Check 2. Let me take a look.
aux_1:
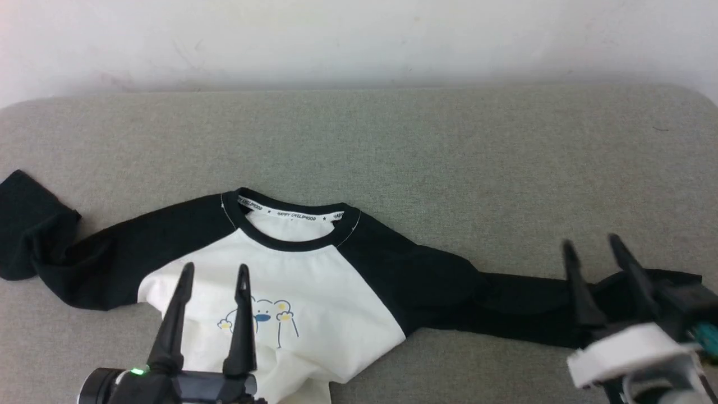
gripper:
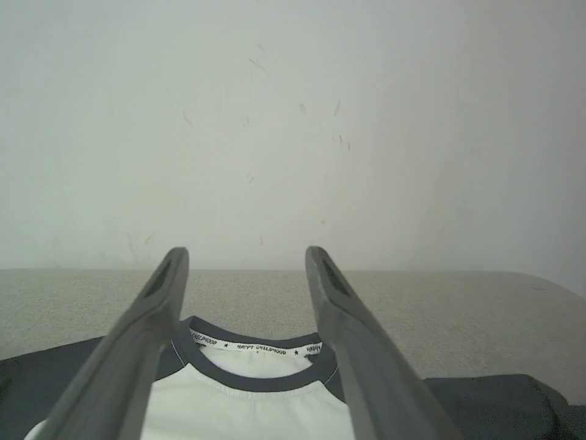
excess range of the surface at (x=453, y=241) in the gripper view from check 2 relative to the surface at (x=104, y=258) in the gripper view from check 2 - 14.7 cm
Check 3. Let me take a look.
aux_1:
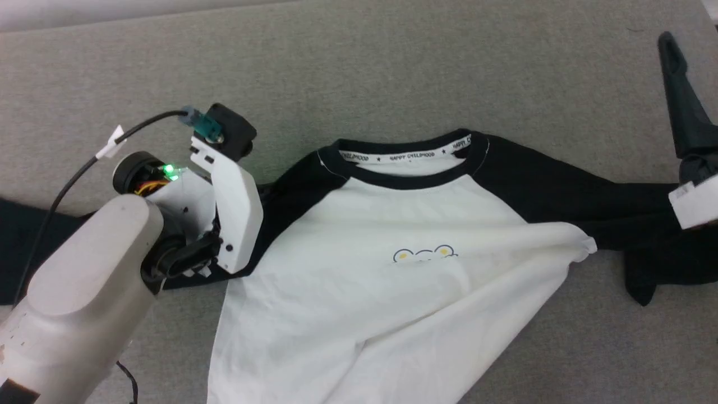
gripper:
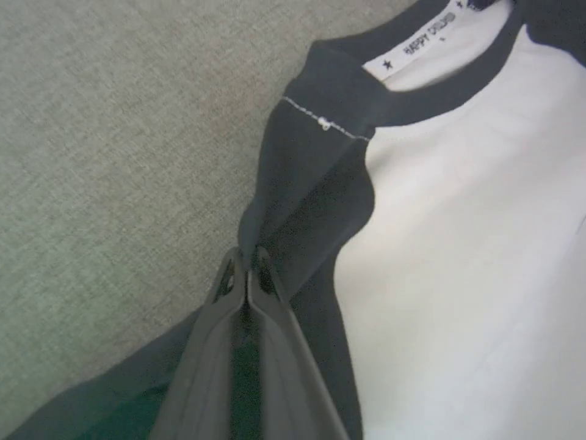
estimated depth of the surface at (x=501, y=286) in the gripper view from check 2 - 53.3 cm
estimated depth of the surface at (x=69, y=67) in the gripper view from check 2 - 43.2 cm
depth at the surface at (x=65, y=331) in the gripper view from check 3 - 10.0 cm
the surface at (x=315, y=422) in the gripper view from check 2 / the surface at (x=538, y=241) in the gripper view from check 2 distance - 76.5 cm
